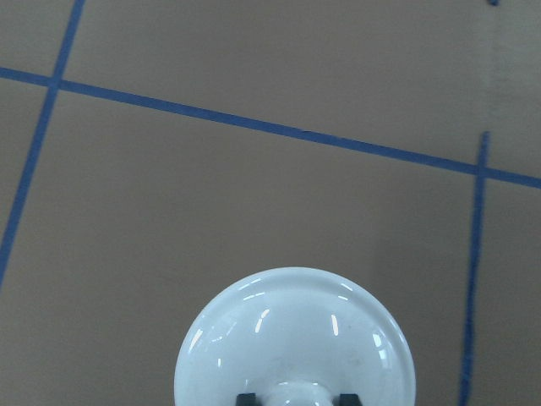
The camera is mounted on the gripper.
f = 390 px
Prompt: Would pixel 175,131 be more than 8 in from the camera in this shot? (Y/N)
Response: Y

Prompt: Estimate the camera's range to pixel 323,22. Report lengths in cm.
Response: 39.6 cm

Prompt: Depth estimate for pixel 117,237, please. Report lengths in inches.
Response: 14.0 in

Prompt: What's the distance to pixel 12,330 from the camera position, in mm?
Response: 341 mm

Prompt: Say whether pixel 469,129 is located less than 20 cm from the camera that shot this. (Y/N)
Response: N

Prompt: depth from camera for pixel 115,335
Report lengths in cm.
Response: 34.4 cm

